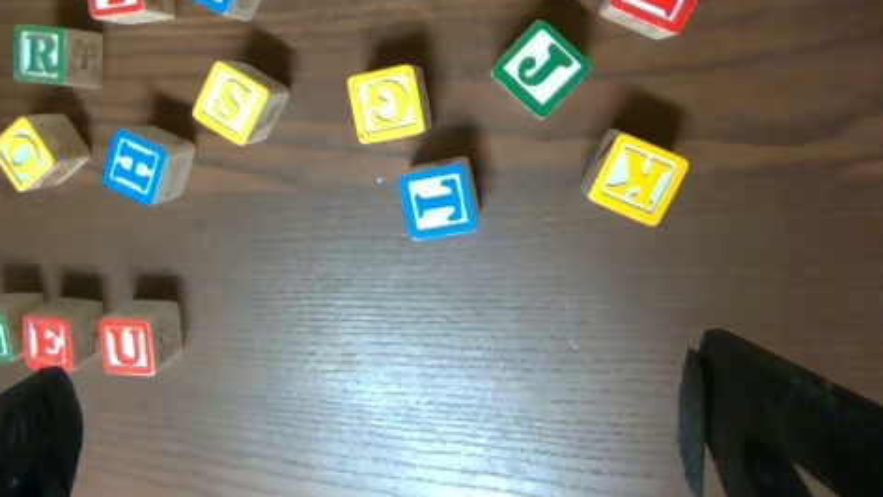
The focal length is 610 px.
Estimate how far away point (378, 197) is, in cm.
30.2
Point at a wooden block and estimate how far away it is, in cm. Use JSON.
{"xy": [635, 174], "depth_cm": 24.5}
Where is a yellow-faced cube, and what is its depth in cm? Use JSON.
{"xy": [391, 103], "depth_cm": 26.4}
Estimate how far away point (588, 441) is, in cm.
29.6
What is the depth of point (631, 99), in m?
0.27
